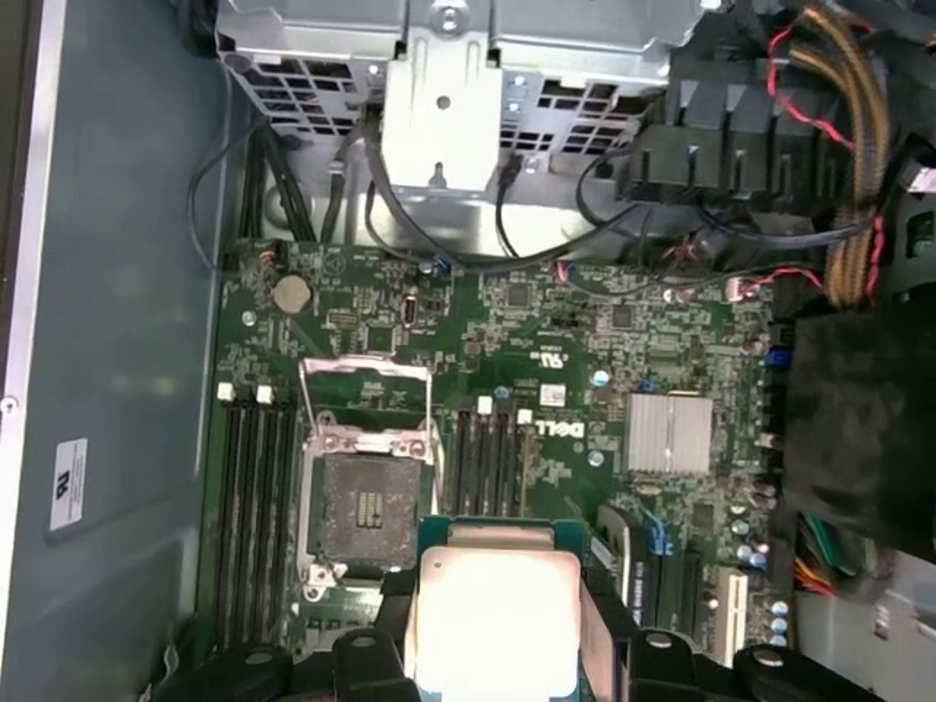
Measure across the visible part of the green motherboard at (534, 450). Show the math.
Real span ≈ 30.3 cm
Opposite edges: (208, 448), (761, 453)
Span in pixels = √((761 − 208)² + (453 − 448)²) = 553 px
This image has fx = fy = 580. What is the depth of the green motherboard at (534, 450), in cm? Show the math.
Distance from the camera = focal length × real span ÷ span in pixels = 580 × 30.3 ÷ 553 = 31.8 cm
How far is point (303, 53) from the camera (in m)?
0.242
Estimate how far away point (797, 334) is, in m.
0.292
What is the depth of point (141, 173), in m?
0.229
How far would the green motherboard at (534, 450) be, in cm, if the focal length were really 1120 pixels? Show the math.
Distance from the camera = focal length × real span ÷ span in pixels = 1120 × 30.3 ÷ 553 = 61.4 cm
